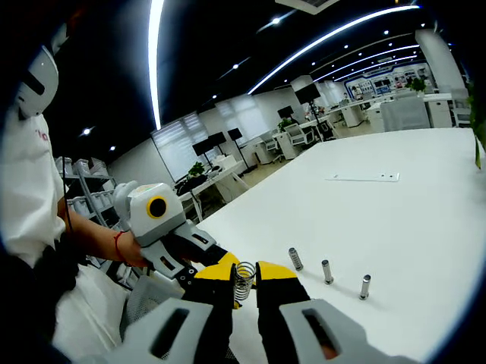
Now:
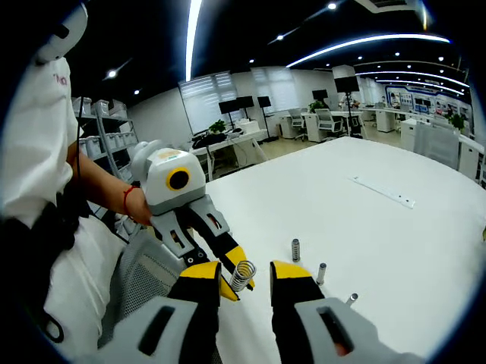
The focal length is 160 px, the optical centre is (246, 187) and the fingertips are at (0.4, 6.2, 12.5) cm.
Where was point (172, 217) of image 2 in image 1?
[160, 245]
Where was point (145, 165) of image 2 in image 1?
[126, 202]
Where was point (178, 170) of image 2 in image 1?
[155, 198]
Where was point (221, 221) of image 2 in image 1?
[207, 237]
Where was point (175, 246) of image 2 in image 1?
[167, 270]
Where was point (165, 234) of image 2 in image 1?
[156, 261]
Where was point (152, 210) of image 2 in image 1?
[140, 242]
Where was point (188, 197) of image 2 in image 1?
[171, 224]
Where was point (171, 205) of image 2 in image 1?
[157, 235]
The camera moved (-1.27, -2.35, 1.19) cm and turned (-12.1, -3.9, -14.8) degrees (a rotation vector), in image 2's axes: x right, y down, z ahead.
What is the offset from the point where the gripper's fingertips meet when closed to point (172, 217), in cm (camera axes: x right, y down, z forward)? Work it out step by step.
In image 1: (160, 245)
Lens distortion: too large to triangulate
Depth by eye ≈ 17.5 cm
Right of the camera ≈ -8.8 cm
Down from the camera ≈ 3.5 cm
From the fingertips = (right, down, depth) − fingertips = (-8.8, 3.5, 17.5) − (0.4, 6.2, 12.5) = (-9.2, -2.7, 5.0) cm
Between the fingers? no
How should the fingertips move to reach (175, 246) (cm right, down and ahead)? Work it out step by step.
In image 1: (167, 270)
Lens distortion: too large to triangulate
Depth by eye ≈ 14.9 cm
Right of the camera ≈ -7.4 cm
Down from the camera ≈ 6.2 cm
From the fingertips = (right, down, depth) − fingertips = (-7.4, 6.2, 14.9) − (0.4, 6.2, 12.5) = (-7.8, 0.0, 2.4) cm
Between the fingers? no
